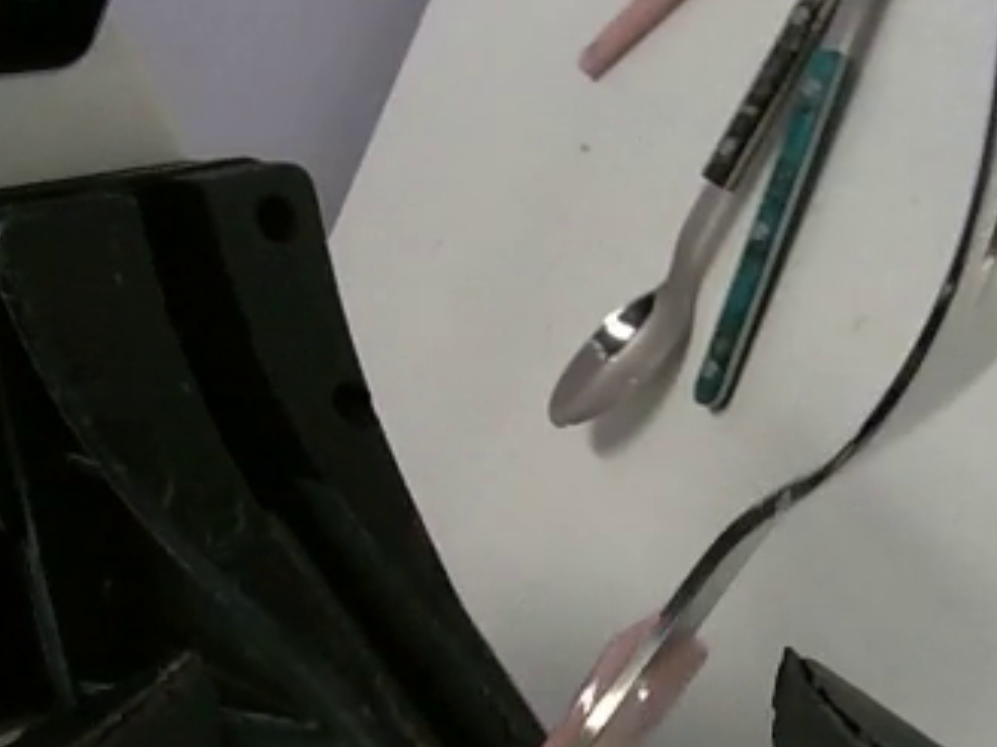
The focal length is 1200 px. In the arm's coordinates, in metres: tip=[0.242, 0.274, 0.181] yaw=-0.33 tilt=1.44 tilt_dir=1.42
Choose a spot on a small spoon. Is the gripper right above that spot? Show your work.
Small spoon: pixel (615, 356)
Spot straight below the gripper: (585, 705)
Error right in the image ≈ -0.139 m, after correcting for the viewing angle (in raw pixels, the point is right of the landing spot)
Error up in the image ≈ 0.191 m
Image right, in the arm's axes = (cos(yaw), sin(yaw)) = (cos(-0.33), sin(-0.33)) = (0.946, -0.324)
Image up, in the arm's axes = (-sin(yaw), cos(yaw)) = (0.324, 0.946)
Move = error right × image right + error up × image up = -0.139 × (0.946, -0.324) + 0.191 × (0.324, 0.946) = (-0.070, 0.226) m
Goal = tip + move = (0.242, 0.274) + (-0.070, 0.226) = (0.172, 0.500) m
Length of the move = √((-0.070)² + 0.226²) = 0.237 m
Lined up (within 0.02 m)? 0.237 ≥ 0.02, so no
